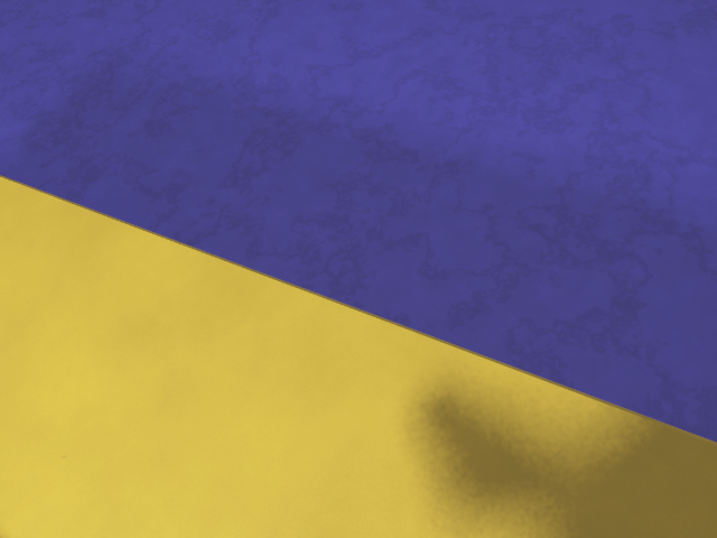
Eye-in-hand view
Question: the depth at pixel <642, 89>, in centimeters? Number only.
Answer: 140.8

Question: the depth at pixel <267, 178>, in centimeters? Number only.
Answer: 144.9

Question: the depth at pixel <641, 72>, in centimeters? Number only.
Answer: 143.6

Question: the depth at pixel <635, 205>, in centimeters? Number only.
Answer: 124.3

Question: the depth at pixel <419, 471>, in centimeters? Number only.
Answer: 23.2

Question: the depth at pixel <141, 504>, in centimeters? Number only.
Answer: 24.2

